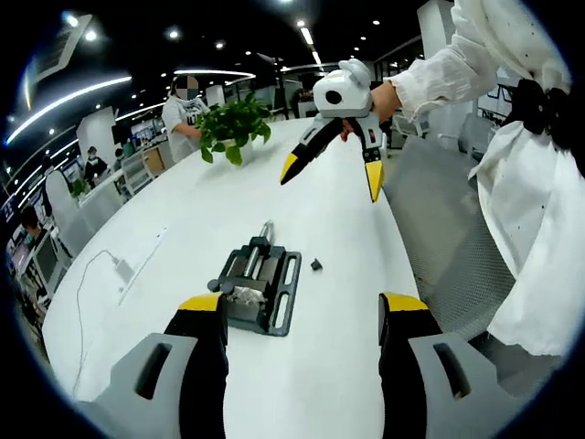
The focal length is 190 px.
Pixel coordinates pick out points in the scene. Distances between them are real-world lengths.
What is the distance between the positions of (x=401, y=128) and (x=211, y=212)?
2.42 metres

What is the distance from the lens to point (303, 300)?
0.26 meters

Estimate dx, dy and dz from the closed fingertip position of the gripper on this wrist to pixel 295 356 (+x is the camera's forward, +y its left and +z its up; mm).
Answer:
(76, 9, -119)

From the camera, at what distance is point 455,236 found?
0.741ft

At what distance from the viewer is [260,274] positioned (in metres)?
0.28

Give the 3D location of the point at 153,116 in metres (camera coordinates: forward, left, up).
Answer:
(4.089, 4.527, 2.959)

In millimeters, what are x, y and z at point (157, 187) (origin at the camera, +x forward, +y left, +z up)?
(815, 757, 137)

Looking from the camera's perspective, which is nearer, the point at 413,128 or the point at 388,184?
the point at 388,184

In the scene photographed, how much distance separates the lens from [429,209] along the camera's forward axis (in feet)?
0.99

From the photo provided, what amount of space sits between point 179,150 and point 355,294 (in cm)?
176.9

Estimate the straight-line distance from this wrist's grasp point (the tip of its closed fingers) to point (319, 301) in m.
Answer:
0.16

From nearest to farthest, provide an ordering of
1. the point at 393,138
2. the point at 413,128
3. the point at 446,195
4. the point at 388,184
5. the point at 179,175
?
the point at 446,195
the point at 388,184
the point at 179,175
the point at 413,128
the point at 393,138

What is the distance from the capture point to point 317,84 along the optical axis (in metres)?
0.22

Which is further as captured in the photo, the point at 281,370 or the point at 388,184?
the point at 388,184

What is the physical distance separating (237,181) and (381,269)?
557 millimetres

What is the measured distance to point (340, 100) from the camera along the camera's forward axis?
0.735 feet

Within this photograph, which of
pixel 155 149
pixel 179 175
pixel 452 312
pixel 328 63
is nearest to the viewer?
pixel 452 312

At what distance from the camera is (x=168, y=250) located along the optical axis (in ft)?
1.28

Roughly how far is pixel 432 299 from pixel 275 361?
0.765 feet

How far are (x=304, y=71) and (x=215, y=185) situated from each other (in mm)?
5844

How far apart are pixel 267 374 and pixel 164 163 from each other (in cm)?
516.3

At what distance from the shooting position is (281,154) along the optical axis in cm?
84.9

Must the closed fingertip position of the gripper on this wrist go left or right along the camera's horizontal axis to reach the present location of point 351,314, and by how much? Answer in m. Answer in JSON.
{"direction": "right", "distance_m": 0.066}

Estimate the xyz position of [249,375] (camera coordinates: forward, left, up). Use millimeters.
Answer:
(170, 63, -201)

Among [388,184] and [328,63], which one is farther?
[328,63]

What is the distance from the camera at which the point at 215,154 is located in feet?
3.59

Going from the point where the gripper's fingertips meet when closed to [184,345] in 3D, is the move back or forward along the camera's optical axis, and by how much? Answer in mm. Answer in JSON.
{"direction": "back", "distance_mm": 62}
